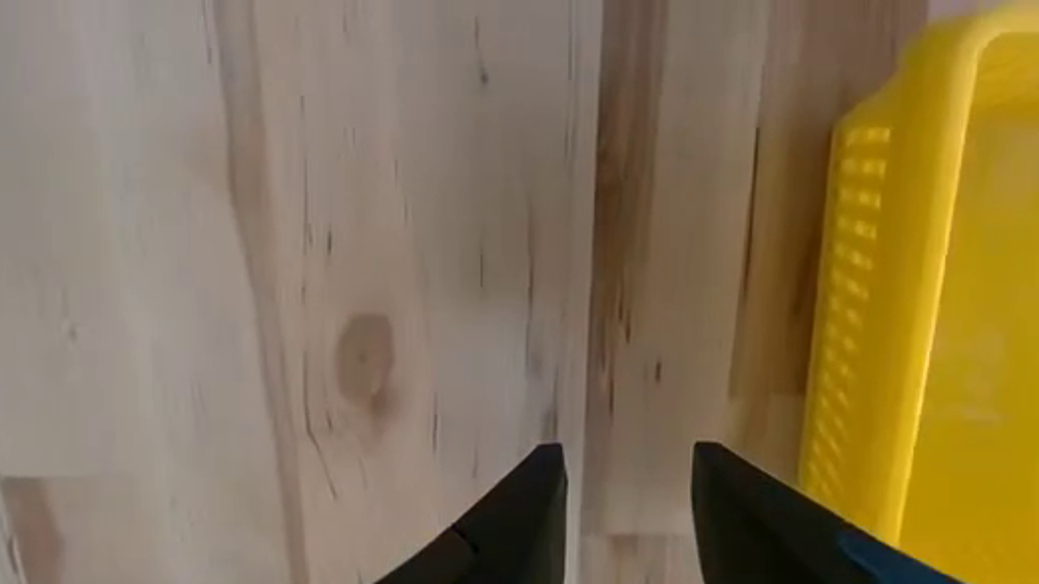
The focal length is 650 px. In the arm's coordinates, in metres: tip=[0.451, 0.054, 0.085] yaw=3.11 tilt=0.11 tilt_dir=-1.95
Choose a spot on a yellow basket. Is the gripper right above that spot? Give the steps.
Yellow basket: pixel (1004, 439)
Spot straight below the gripper: (598, 351)
Error right in the picture: about 0.133 m
Error up in the picture: about -0.031 m
Picture right, in the arm's axes = (cos(yaw), sin(yaw)) = (cos(3.11), sin(3.11)) = (-1.000, 0.032)
Picture up, in the arm's axes = (-sin(yaw), cos(yaw)) = (-0.032, -1.000)
Move = error right * picture right + error up * picture up = 0.133 * (-1.000, 0.032) + (-0.031) * (-0.032, -1.000) = (-0.132, 0.035) m
Goal = tip + move = (0.451, 0.054) + (-0.132, 0.035) = (0.319, 0.089) m
Length of the move = sqrt((-0.132)^2 + 0.035^2) = 0.137 m
Lined up (within 0.02 m)? 0.137 >= 0.02, so no
